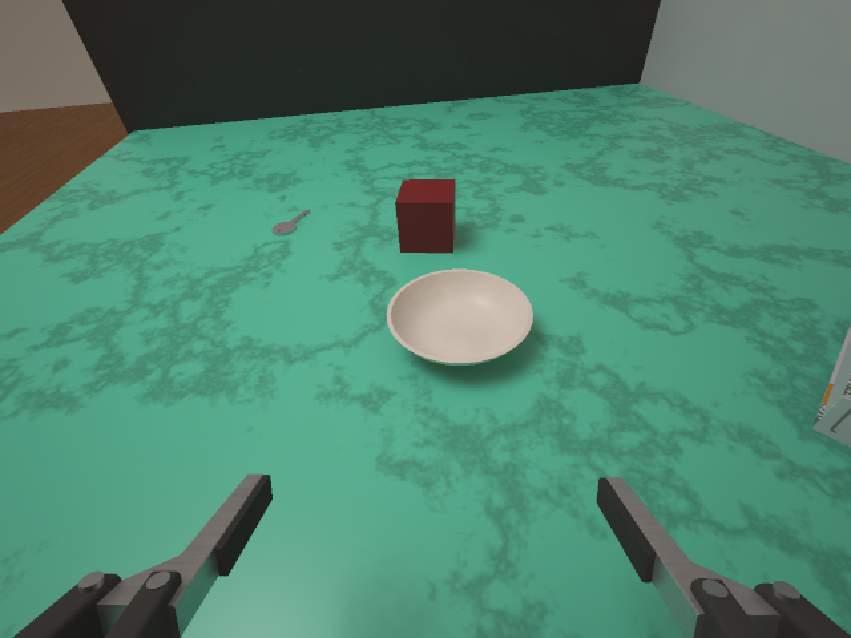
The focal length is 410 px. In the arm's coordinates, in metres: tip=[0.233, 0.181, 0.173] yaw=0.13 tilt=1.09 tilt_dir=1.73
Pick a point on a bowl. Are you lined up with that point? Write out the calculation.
Bowl: at (459, 317)
Spot straight below the gripper: (439, 571)
Error right in the image ≈ 0.015 m
Error up in the image ≈ 0.169 m
Image right, in the arm's axes = (cos(yaw), sin(yaw)) = (cos(0.13), sin(0.13)) = (0.992, 0.130)
Image up, in the arm's axes = (-sin(yaw), cos(yaw)) = (-0.130, 0.992)
Move = error right × image right + error up × image up = 0.015 × (0.992, 0.130) + 0.169 × (-0.130, 0.992) = (-0.007, 0.170) m
Goal = tip + move = (0.233, 0.181) + (-0.007, 0.170) = (0.226, 0.351) m
Distance to move = √((-0.007)² + 0.170²) = 0.170 m
Lined up (within 0.02 m)? 0.170 ≥ 0.02, so no
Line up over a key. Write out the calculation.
Key: at (289, 226)
Spot straight below the gripper: (439, 571)
Error right in the image ≈ -0.156 m
Error up in the image ≈ 0.323 m
Image right, in the arm's axes = (cos(yaw), sin(yaw)) = (cos(0.13), sin(0.13)) = (0.992, 0.130)
Image up, in the arm's axes = (-sin(yaw), cos(yaw)) = (-0.130, 0.992)
Move = error right × image right + error up × image up = -0.156 × (0.992, 0.130) + 0.323 × (-0.130, 0.992) = (-0.197, 0.300) m
Goal = tip + move = (0.233, 0.181) + (-0.197, 0.300) = (0.036, 0.481) m
Distance to move = √((-0.197)² + 0.300²) = 0.359 m
Lined up to begin with (within 0.02 m)? 0.359 ≥ 0.02, so no
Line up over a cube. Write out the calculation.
Cube: at (426, 215)
Spot straight below the gripper: (439, 571)
Error right in the image ≈ -0.009 m
Error up in the image ≈ 0.267 m
Image right, in the arm's axes = (cos(yaw), sin(yaw)) = (cos(0.13), sin(0.13)) = (0.992, 0.130)
Image up, in the arm's axes = (-sin(yaw), cos(yaw)) = (-0.130, 0.992)
Move = error right × image right + error up × image up = -0.009 × (0.992, 0.130) + 0.267 × (-0.130, 0.992) = (-0.044, 0.264) m
Goal = tip + move = (0.233, 0.181) + (-0.044, 0.264) = (0.189, 0.445) m
Distance to move = √((-0.044)² + 0.264²) = 0.268 m
Lined up to begin with (within 0.02 m)? 0.268 ≥ 0.02, so no
